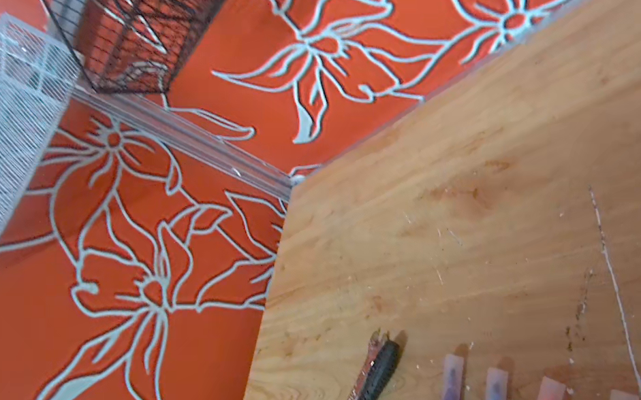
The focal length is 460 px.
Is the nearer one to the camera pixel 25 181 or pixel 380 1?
pixel 380 1

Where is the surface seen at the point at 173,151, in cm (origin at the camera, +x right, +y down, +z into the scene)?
(-23.7, -7.4, 80.3)

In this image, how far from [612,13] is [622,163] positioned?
0.477 feet

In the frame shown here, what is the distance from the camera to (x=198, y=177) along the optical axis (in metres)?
0.813

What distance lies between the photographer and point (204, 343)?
73.6cm

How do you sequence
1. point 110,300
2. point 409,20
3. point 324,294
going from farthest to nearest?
point 110,300
point 324,294
point 409,20

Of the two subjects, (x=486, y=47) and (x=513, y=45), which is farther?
(x=486, y=47)

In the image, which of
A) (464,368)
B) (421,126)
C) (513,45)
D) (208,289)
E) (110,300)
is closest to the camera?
(464,368)

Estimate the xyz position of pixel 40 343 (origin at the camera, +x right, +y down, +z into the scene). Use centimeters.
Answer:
(-34.9, 17.2, 62.9)

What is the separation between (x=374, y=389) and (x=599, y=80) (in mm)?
334

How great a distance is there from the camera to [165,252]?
74.6 centimetres

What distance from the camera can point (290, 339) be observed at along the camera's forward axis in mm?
639

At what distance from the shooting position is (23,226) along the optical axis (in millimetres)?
658

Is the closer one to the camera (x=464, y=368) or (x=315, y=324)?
(x=464, y=368)

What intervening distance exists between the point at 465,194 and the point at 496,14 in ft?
0.649

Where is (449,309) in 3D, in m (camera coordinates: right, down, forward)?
(0.121, 0.095, 0.408)

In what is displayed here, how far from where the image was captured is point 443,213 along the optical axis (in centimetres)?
46.7

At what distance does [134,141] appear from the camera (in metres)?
0.773

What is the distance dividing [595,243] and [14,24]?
63.1 centimetres

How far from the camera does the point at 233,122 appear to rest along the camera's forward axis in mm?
772

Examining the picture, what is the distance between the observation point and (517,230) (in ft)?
1.240

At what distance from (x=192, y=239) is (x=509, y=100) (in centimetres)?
53.6

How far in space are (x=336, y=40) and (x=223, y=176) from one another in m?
0.355
